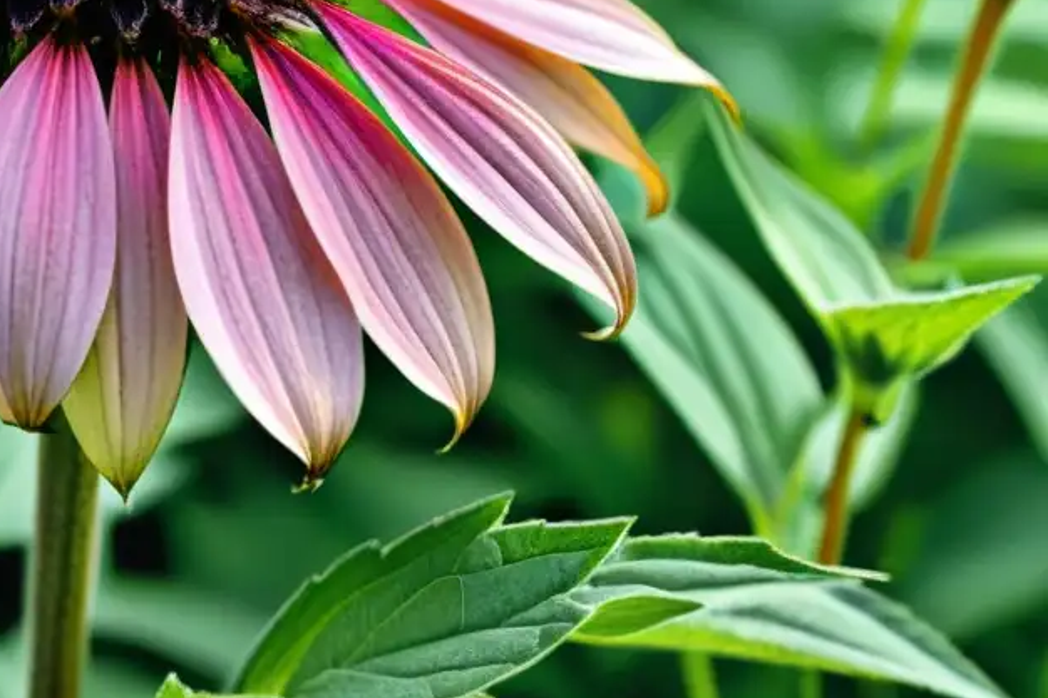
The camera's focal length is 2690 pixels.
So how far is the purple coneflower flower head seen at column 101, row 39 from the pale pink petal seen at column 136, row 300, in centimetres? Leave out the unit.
2.2

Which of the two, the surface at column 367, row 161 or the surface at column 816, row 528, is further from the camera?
surface at column 816, row 528

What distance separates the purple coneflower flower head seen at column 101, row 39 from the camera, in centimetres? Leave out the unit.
18.5

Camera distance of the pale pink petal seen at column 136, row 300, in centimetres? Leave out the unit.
17.1

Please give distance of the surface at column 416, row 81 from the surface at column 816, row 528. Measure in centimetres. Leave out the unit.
6.0

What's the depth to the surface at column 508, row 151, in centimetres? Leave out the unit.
18.2

